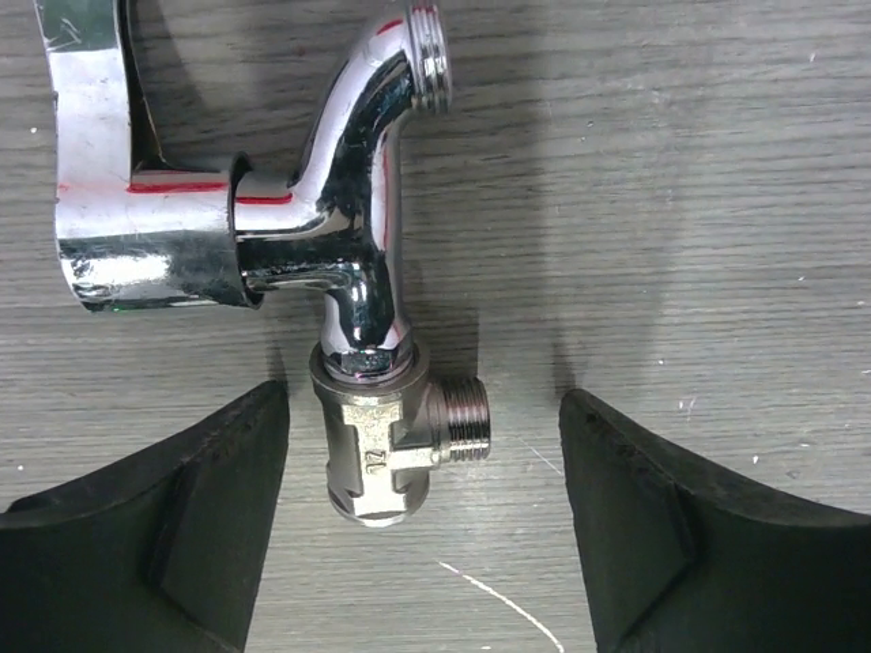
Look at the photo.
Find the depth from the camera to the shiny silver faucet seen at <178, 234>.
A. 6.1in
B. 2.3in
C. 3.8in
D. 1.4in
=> C. 3.8in
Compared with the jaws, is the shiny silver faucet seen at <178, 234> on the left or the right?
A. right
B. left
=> B. left
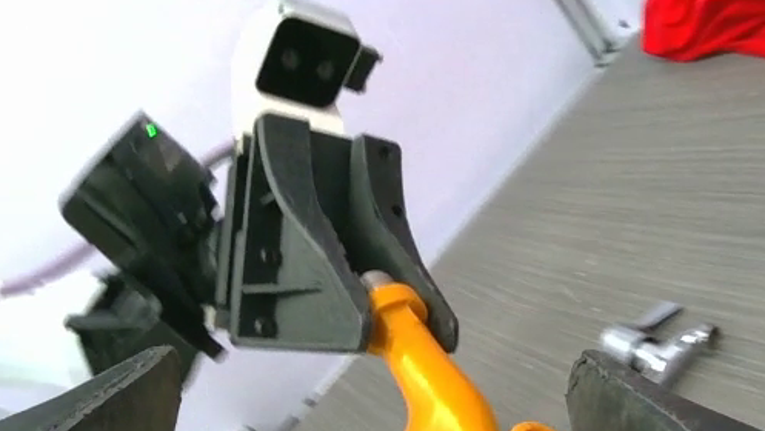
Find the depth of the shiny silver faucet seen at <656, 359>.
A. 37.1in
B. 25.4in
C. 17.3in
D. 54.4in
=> C. 17.3in
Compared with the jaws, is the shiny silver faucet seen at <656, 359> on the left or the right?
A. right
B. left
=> A. right
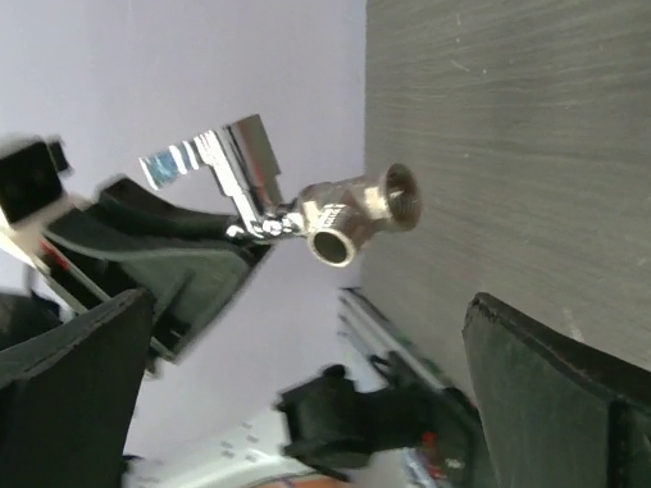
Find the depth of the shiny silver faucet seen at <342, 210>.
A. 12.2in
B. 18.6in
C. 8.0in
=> C. 8.0in
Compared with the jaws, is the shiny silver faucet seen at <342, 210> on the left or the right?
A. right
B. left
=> A. right
